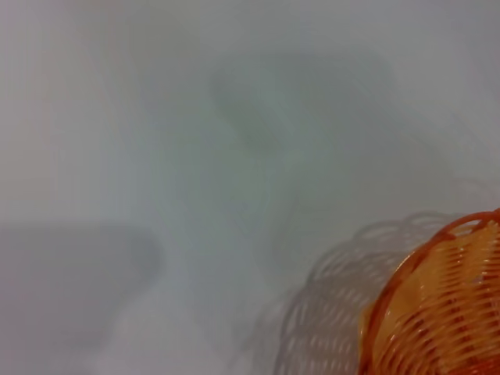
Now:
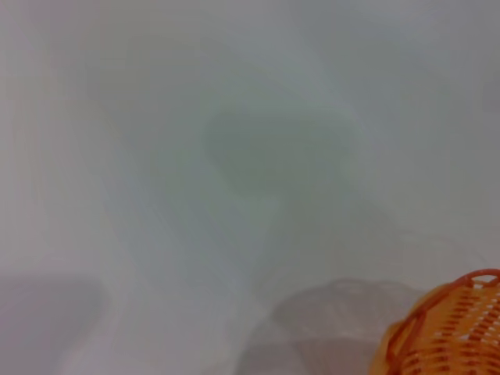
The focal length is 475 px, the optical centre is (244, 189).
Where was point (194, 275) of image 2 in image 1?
[222, 153]
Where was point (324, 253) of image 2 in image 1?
[365, 131]
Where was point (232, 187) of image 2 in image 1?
[259, 59]
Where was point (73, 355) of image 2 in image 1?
[96, 232]
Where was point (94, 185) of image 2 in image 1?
[104, 54]
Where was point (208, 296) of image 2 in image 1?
[238, 175]
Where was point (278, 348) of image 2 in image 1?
[317, 228]
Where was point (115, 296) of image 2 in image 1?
[136, 173]
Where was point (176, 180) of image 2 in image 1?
[195, 50]
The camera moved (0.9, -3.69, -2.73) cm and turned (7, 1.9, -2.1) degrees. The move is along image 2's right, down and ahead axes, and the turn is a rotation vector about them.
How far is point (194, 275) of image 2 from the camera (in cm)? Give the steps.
In image 1: (222, 153)
Lens distortion: small
Without the rotation = (222, 153) rotated by (-7, -1.9, 2.1) degrees = (206, 210)
Shift in y = 210 - 275 = -65 px
Pixels from centre = 210 - 189 = 21 px
Depth = (focal length · move down - pixels from centre · move ahead) / shift = (475 · (-3.69) - 21 · (-2.73)) / (-65) = (-1752.75 - (-57.33)) / (-65) = -1695.42 / (-65) = 26.1 cm
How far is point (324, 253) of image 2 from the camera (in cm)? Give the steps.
In image 1: (365, 131)
Lens distortion: small
Without the rotation = (365, 131) rotated by (-7, -1.9, 2.1) degrees = (349, 194)
Shift in y = 194 - 253 = -59 px
Pixels from centre = 194 - 189 = 5 px
Depth = (focal length · move down - pixels from centre · move ahead) / shift = (475 · (-3.69) - 5 · (-2.73)) / (-59) = (-1752.75 - (-13.65)) / (-59) = -1739.1 / (-59) = 29.5 cm
